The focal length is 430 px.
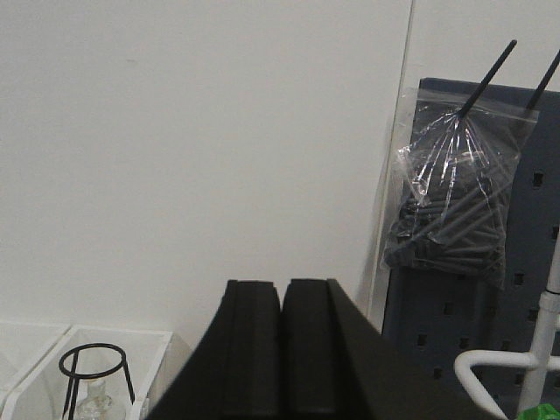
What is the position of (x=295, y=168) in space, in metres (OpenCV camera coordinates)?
(0.026, -0.046, 0.684)

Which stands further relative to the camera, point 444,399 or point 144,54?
point 144,54

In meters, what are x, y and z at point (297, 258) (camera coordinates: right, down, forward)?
(0.030, 0.100, 0.706)

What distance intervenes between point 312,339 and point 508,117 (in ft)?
2.19

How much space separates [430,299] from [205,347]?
672mm

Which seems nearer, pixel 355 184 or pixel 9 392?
pixel 9 392

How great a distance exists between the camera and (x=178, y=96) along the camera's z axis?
657mm

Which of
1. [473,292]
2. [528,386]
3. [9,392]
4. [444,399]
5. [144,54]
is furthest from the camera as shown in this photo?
[473,292]

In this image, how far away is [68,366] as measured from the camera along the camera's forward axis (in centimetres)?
59.3

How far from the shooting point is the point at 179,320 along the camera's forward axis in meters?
0.71

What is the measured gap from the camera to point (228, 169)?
67.8cm

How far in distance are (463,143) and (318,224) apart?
0.814 feet

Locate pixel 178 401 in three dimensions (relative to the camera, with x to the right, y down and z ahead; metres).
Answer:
(-0.016, 0.032, 0.069)

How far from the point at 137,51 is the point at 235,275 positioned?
37.9cm

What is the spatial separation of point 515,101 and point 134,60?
0.57m

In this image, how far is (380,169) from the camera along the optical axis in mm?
693

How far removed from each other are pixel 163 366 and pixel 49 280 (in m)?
0.23

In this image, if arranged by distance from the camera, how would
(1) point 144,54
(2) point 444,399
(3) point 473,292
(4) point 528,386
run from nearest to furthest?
(2) point 444,399 → (4) point 528,386 → (1) point 144,54 → (3) point 473,292

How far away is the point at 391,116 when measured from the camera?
26.85 inches

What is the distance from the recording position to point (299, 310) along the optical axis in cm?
10.0

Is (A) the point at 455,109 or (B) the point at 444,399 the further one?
(A) the point at 455,109

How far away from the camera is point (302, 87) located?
2.185ft

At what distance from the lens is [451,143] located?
63.6 centimetres
